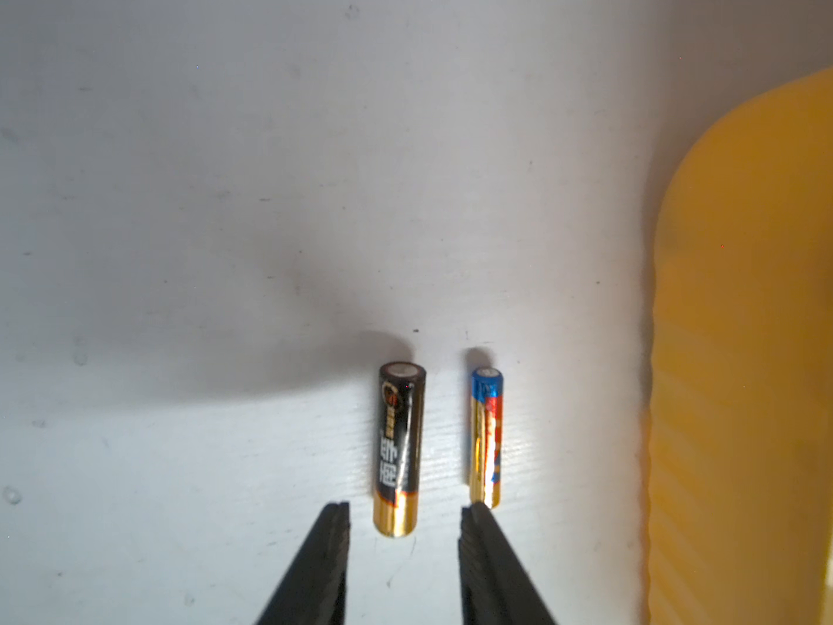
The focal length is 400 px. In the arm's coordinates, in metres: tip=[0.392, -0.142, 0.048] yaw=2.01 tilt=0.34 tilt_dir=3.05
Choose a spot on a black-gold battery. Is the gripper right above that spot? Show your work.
Black-gold battery: at (399, 376)
Going straight down, the gripper lands at: (396, 465)
Error right in the image ≈ 0.002 m
Error up in the image ≈ 0.025 m
Image right, in the arm's axes = (cos(yaw), sin(yaw)) = (cos(2.01), sin(2.01)) = (-0.425, 0.905)
Image up, in the arm's axes = (-sin(yaw), cos(yaw)) = (-0.905, -0.425)
Move = error right · image right + error up · image up = 0.002 · (-0.425, 0.905) + 0.025 · (-0.905, -0.425) = (-0.023, -0.009) m
Target = tip + move = (0.392, -0.142) + (-0.023, -0.009) = (0.369, -0.151) m
Distance to move = √((-0.023)² + (-0.009)²) = 0.025 m
Lined up (within 0.02 m)? 0.025 ≥ 0.02, so no
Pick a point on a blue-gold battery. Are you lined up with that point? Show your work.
Blue-gold battery: at (485, 376)
Going straight down, the gripper lands at: (396, 465)
Error right in the image ≈ 0.029 m
Error up in the image ≈ 0.022 m
Image right, in the arm's axes = (cos(yaw), sin(yaw)) = (cos(2.01), sin(2.01)) = (-0.425, 0.905)
Image up, in the arm's axes = (-sin(yaw), cos(yaw)) = (-0.905, -0.425)
Move = error right · image right + error up · image up = 0.029 · (-0.425, 0.905) + 0.022 · (-0.905, -0.425) = (-0.032, 0.017) m
Target = tip + move = (0.392, -0.142) + (-0.032, 0.017) = (0.360, -0.125) m
Distance to move = √((-0.032)² + 0.017²) = 0.036 m
Lined up (within 0.02 m)? 0.036 ≥ 0.02, so no
